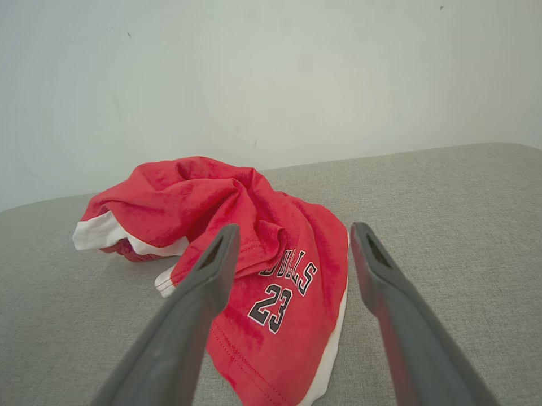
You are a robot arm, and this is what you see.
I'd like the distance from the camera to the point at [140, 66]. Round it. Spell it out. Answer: twenty-two inches
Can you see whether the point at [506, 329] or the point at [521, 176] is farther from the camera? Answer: the point at [521, 176]
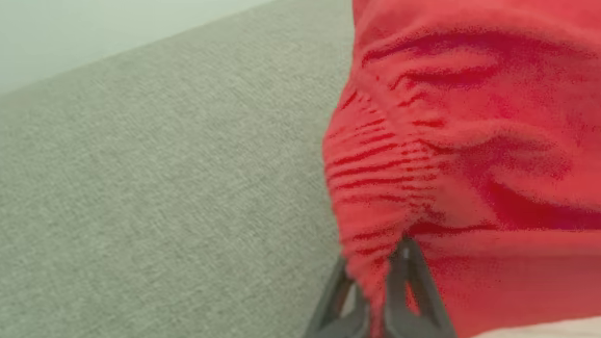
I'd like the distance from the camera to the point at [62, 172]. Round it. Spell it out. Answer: nine inches
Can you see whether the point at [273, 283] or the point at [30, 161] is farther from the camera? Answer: the point at [30, 161]
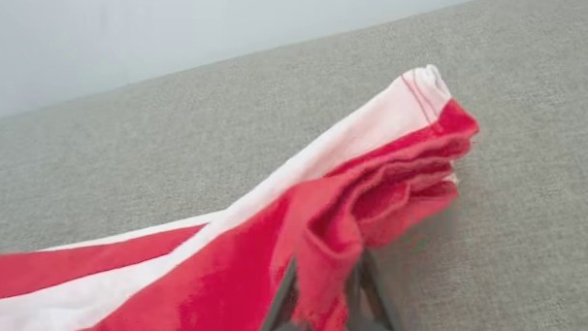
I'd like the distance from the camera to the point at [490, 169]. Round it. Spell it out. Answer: eight inches
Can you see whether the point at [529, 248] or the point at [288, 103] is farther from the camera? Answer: the point at [288, 103]
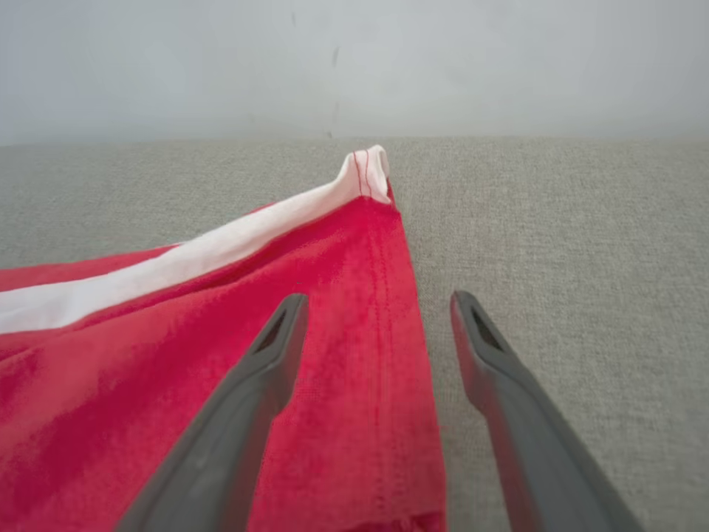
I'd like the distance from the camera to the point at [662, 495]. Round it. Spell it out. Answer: five inches
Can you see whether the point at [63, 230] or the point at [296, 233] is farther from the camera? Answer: the point at [63, 230]
